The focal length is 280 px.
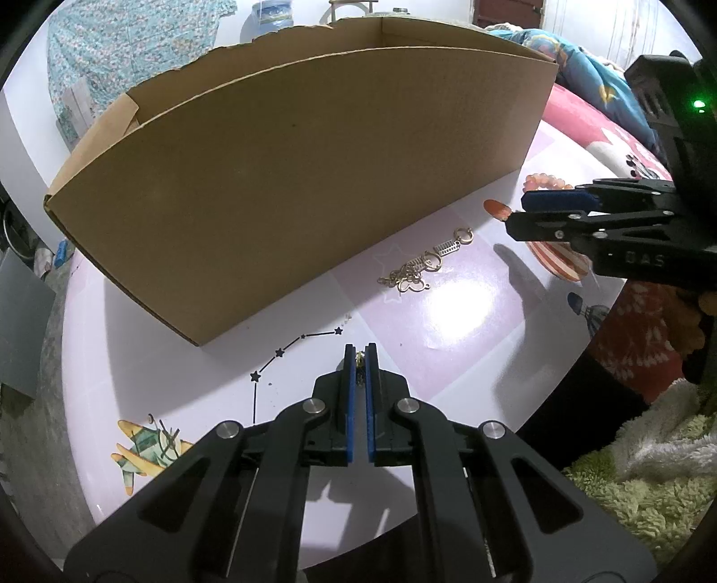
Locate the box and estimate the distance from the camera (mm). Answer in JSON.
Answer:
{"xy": [313, 179], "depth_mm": 98}

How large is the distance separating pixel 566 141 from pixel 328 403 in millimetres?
366

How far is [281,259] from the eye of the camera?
4.84 inches

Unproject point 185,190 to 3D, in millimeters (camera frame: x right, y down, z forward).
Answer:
(-54, -29, 69)

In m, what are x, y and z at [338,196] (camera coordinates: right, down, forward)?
(-0.009, -0.038, 0.113)

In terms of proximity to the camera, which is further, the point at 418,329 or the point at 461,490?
the point at 418,329

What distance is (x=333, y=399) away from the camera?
84 mm

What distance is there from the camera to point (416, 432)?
6.7 centimetres

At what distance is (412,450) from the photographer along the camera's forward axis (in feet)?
0.211

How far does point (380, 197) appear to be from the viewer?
5.18 inches

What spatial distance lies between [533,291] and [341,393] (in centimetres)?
13.2

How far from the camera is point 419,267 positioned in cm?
15.5

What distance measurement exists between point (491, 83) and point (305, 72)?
0.103 m

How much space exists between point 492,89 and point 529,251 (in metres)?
0.108

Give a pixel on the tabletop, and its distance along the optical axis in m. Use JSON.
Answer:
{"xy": [448, 354], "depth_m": 0.130}

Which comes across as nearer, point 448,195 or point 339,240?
point 339,240

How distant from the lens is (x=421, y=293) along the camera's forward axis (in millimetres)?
148

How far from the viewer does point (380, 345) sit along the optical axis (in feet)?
0.438
